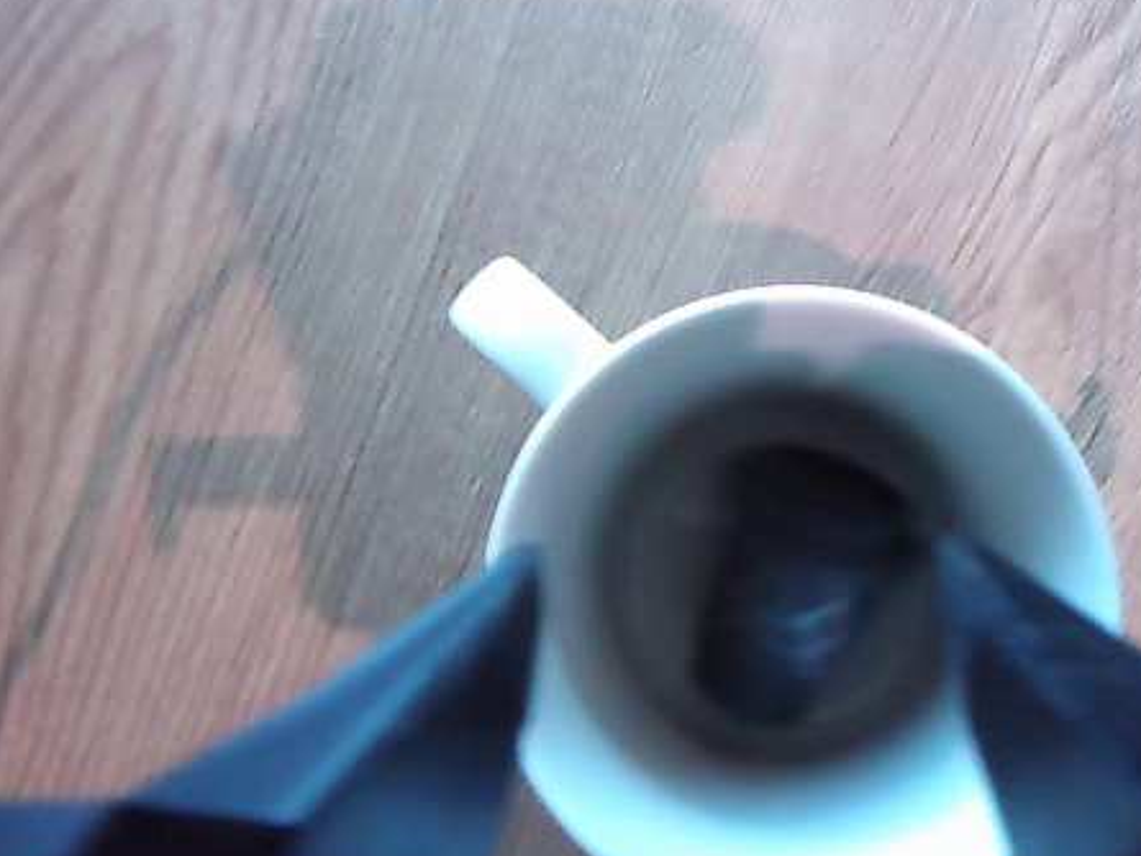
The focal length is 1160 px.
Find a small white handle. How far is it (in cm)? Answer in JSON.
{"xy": [511, 316], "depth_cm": 16.7}
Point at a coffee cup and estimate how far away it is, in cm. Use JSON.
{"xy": [865, 834], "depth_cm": 16.0}
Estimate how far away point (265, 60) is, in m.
0.248
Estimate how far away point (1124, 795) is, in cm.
8.7
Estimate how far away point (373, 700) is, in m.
0.095
